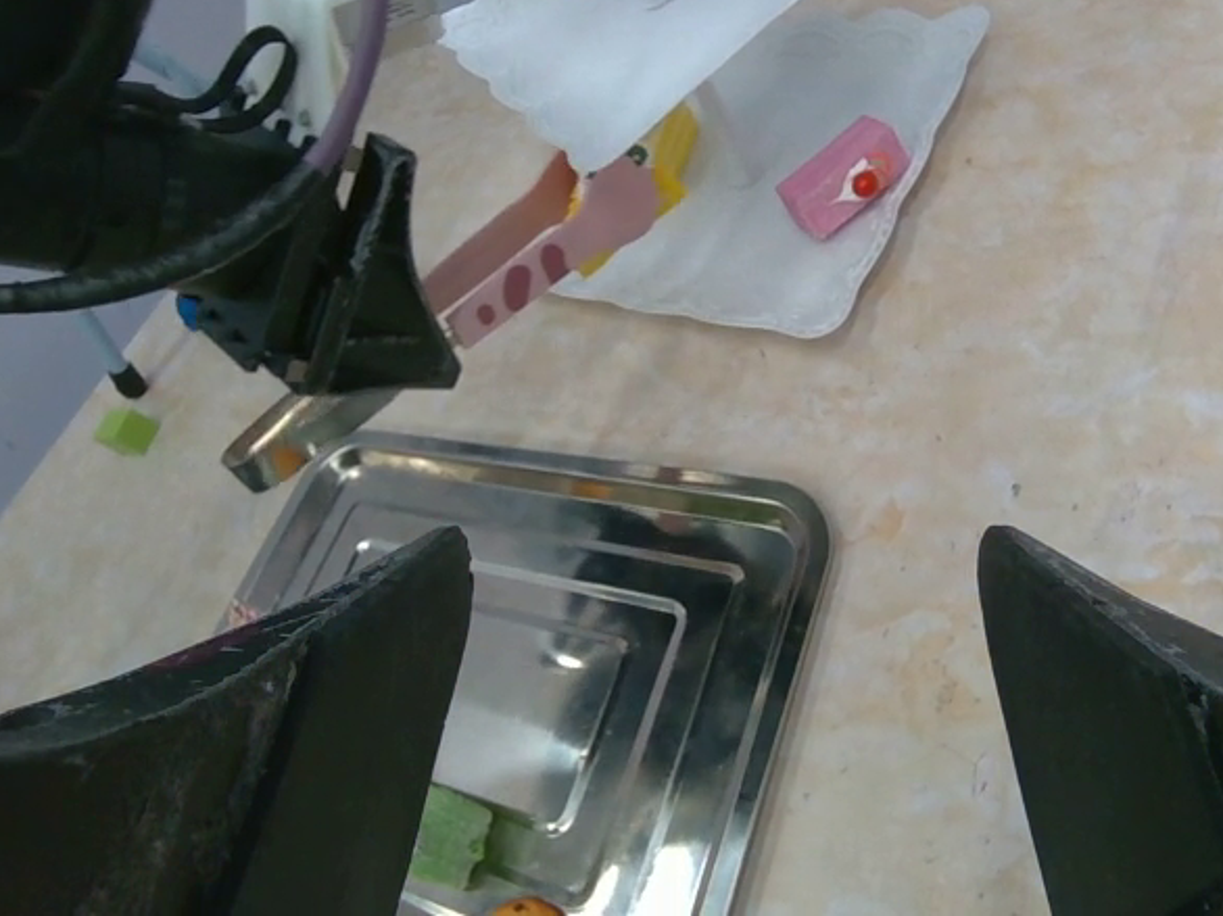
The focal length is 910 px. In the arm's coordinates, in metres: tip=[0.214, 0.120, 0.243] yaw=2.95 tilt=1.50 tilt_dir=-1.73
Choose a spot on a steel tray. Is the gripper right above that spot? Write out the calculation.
Steel tray: at (652, 566)
Spot straight below the gripper: (968, 833)
Offset right in the picture: about -0.133 m
Offset up in the picture: about 0.129 m
Picture right, in the arm's axes = (cos(yaw), sin(yaw)) = (cos(2.95), sin(2.95)) = (-0.982, 0.190)
Picture up, in the arm's axes = (-sin(yaw), cos(yaw)) = (-0.190, -0.982)
Move = offset right * picture right + offset up * picture up = -0.133 * (-0.982, 0.190) + 0.129 * (-0.190, -0.982) = (0.106, -0.152) m
Goal = tip + move = (0.214, 0.120) + (0.106, -0.152) = (0.320, -0.032) m
Length of the move = sqrt(0.106^2 + (-0.152)^2) = 0.185 m
Lined up (within 0.02 m)? 0.185 >= 0.02, so no
